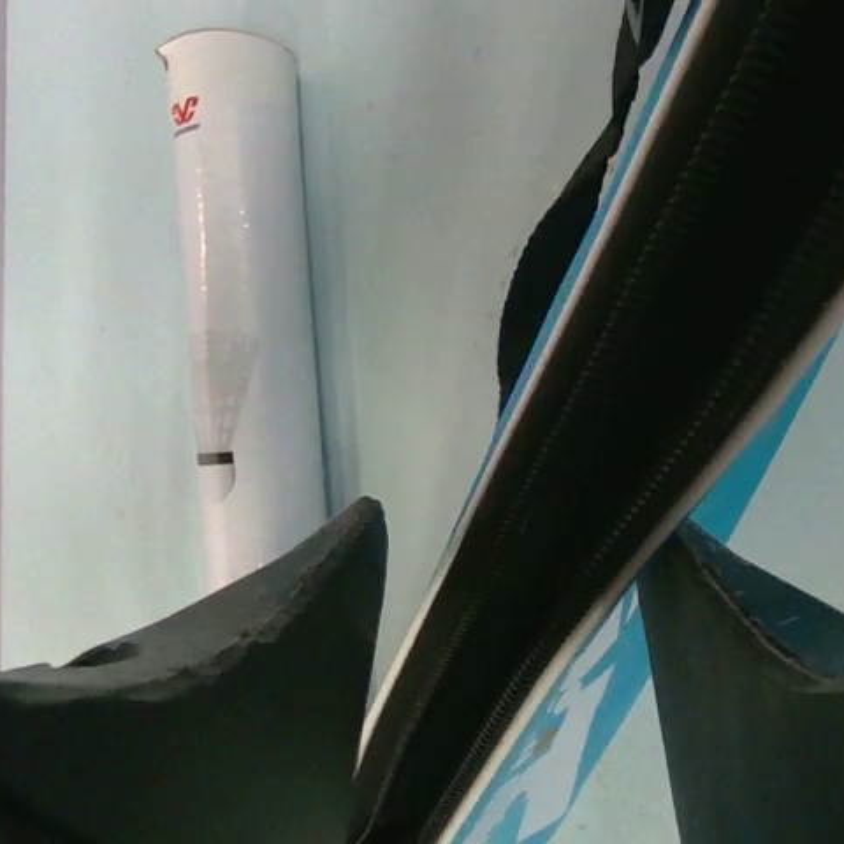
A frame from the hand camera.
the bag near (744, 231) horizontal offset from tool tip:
2.7 cm right
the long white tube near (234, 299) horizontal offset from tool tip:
13.4 cm left
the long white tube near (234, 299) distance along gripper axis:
19.9 cm
